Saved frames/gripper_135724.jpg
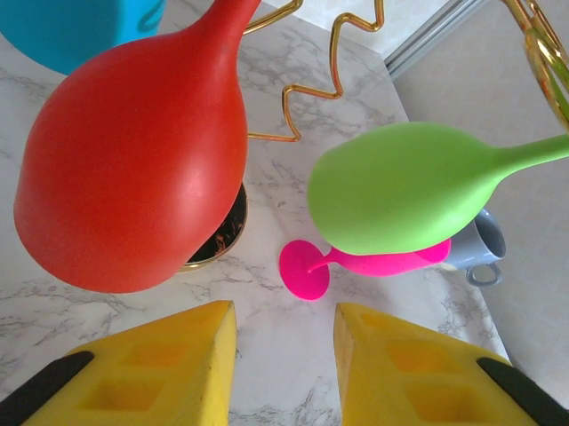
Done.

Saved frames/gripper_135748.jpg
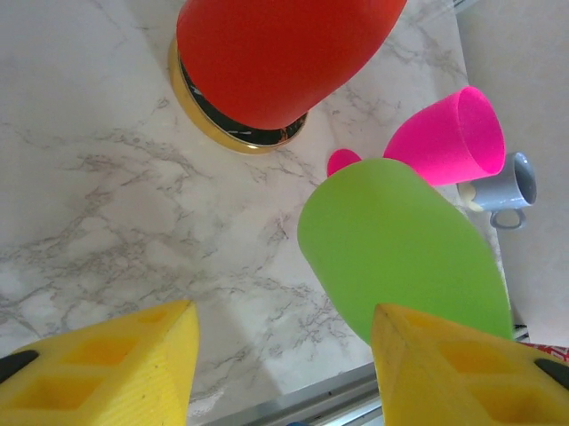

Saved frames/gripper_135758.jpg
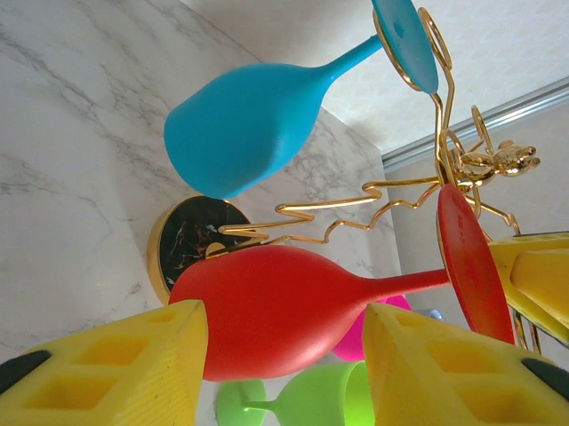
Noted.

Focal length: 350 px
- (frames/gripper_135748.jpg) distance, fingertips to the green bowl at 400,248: 71 mm
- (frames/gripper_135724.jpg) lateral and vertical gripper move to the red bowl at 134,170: left by 48 mm; up by 31 mm
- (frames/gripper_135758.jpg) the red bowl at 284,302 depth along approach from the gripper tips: 65 mm
